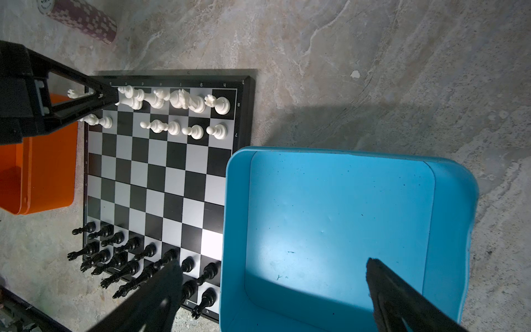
In the left-right direction, the blue tray at pixel (321, 210) is displaced from the claw by 5.4 centimetres to the right.
The approach-axis offset between the TCP and the blue tray at pixel (321, 210) is 9.5 centimetres.
Lining my fingers up with the black pawn at pixel (89, 227) takes a sideways move of 28.4 centimetres to the left.
Laterally, the board at pixel (155, 176) lies away from the gripper tips by 15.6 centimetres to the left.
